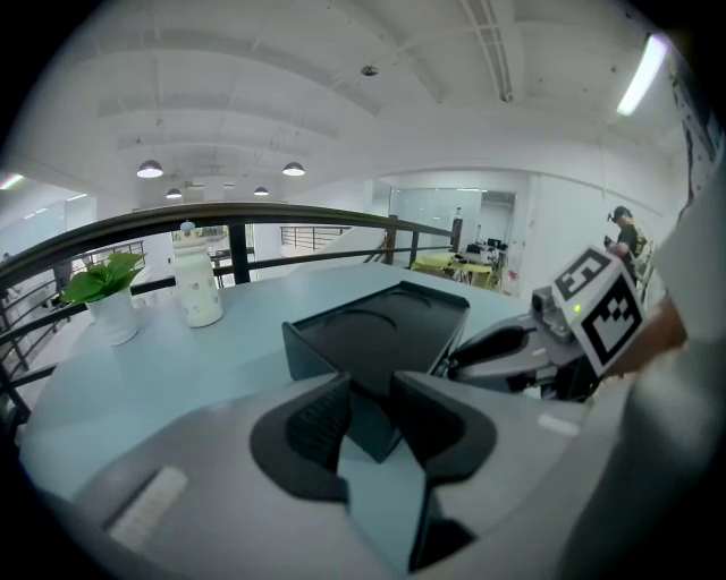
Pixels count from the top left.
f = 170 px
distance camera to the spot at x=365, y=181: 12.7 feet
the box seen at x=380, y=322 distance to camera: 0.7 feet
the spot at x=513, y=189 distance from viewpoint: 10.0 feet
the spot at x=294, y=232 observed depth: 21.1 feet
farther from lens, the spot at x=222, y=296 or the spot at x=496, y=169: the spot at x=496, y=169
